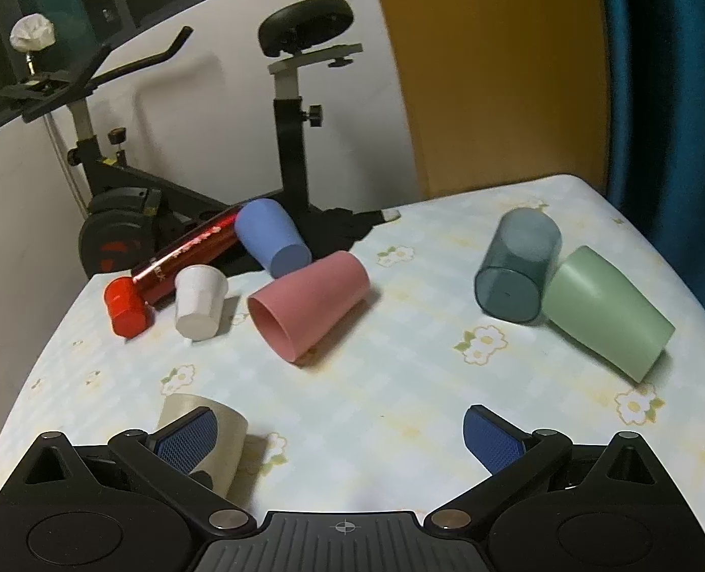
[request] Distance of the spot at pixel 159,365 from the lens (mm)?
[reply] 374 millimetres
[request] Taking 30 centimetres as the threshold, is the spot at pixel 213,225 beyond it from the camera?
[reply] yes
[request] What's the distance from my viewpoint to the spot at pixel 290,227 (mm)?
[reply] 425 millimetres
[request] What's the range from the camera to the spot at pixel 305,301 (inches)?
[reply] 12.2 inches
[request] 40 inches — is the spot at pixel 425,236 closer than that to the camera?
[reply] yes
